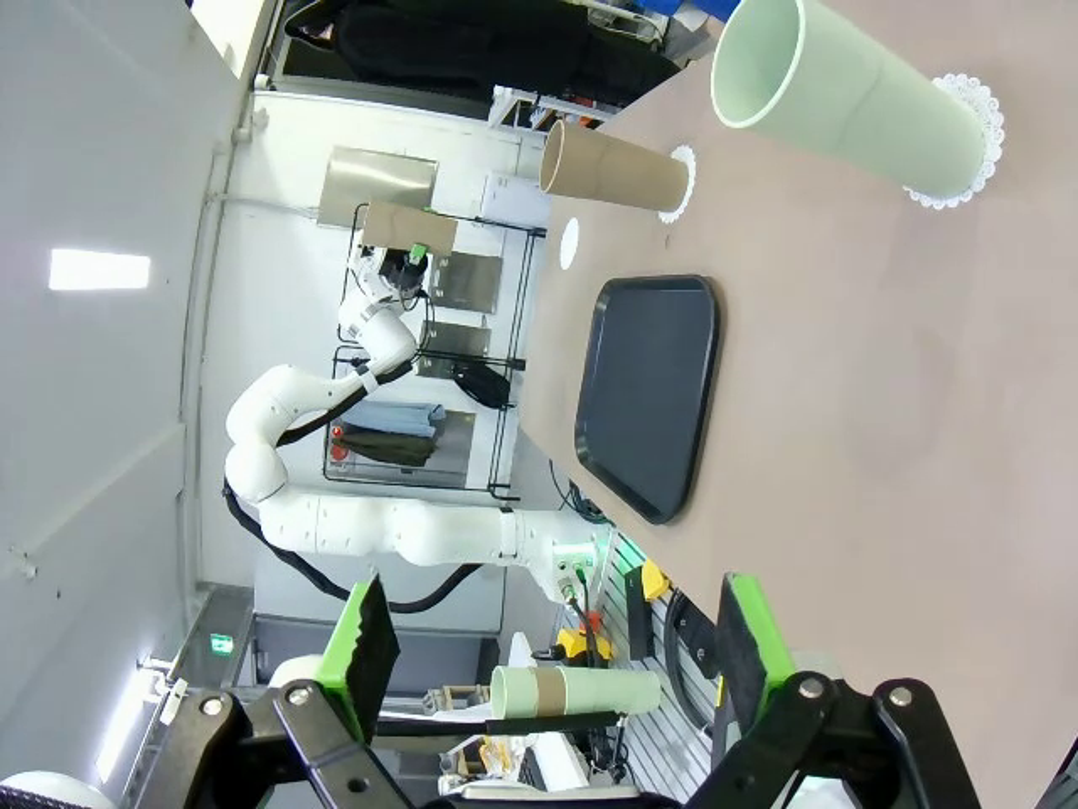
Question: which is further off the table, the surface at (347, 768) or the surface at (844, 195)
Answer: the surface at (347, 768)

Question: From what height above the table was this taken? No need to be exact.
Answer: about 31cm

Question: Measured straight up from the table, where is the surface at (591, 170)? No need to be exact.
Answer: about 12cm

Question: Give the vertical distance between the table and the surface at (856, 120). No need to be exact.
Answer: about 11cm

